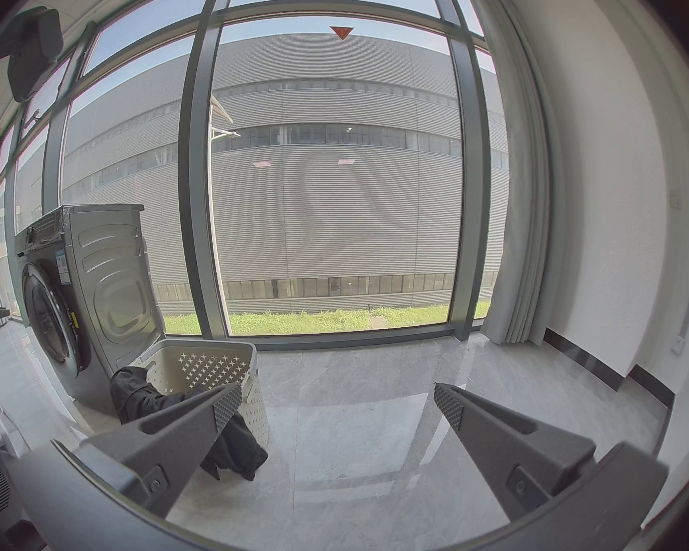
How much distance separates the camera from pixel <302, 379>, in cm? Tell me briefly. Along the camera's viewing axis, pixel <302, 379> is 88.4 cm out.
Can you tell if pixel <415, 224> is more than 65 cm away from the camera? yes
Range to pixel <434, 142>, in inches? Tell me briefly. Along the camera's viewing axis, pixel <434, 142> is 39.2 in out.
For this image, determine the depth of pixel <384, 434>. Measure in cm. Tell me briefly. In camera coordinates, pixel <384, 434> has a depth of 61.0 cm.
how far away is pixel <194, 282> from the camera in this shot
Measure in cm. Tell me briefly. Pixel <194, 282> appears at a camera distance of 85.3 cm.
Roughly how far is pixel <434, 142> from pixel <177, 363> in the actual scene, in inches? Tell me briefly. The straight-line distance between pixel <434, 142> and pixel <177, 363> is 61.7 in.
